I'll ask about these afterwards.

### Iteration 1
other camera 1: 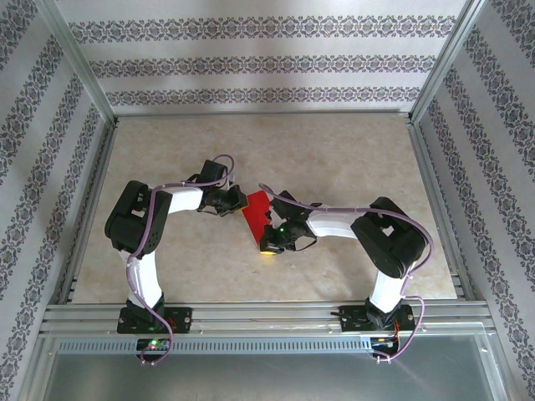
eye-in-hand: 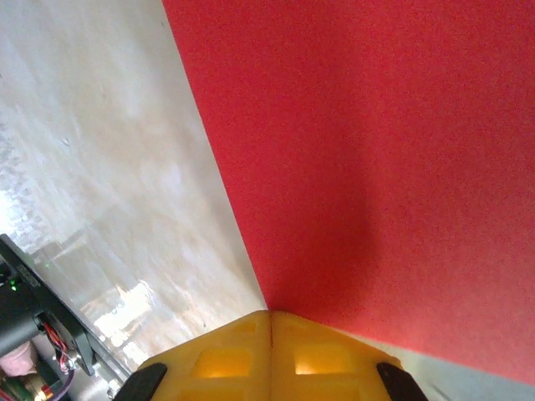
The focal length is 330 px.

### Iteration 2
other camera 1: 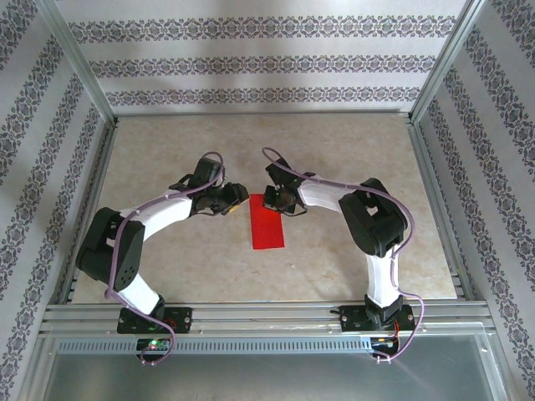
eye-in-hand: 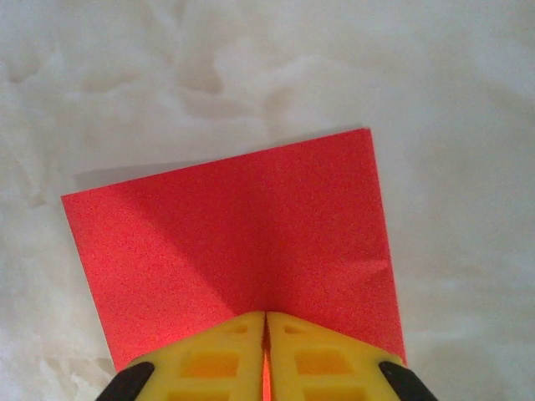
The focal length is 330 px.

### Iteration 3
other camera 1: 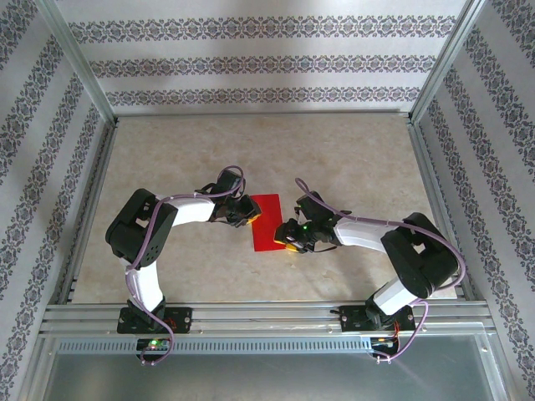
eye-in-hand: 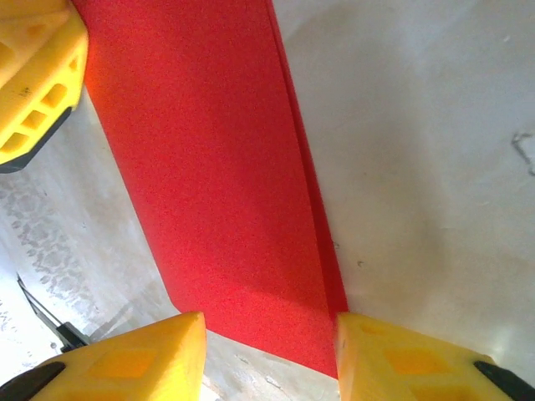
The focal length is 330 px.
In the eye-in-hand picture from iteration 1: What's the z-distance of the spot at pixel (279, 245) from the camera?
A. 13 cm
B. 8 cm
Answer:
B
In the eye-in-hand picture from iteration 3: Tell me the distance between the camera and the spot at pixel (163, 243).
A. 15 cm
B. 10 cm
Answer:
A
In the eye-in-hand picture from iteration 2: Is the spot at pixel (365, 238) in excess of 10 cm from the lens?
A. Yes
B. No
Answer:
B
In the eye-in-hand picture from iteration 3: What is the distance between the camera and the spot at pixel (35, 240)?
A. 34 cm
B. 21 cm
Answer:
A
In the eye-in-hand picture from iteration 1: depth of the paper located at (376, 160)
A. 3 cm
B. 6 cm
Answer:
B
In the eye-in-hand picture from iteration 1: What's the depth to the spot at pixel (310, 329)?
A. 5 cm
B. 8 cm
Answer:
B
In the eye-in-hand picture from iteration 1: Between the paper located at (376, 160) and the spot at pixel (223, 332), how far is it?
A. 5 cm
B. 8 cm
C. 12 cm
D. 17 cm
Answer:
A
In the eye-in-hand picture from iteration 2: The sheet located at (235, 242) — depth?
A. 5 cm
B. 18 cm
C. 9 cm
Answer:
C
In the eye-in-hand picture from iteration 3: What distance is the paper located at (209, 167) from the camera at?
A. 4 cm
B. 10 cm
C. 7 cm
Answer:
B
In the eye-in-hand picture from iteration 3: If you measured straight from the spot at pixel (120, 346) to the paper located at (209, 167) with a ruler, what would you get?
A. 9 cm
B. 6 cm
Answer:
B
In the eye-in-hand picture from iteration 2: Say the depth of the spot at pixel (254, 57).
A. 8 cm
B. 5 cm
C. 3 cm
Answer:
A
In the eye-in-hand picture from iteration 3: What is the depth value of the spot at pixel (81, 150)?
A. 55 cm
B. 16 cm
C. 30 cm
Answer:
B
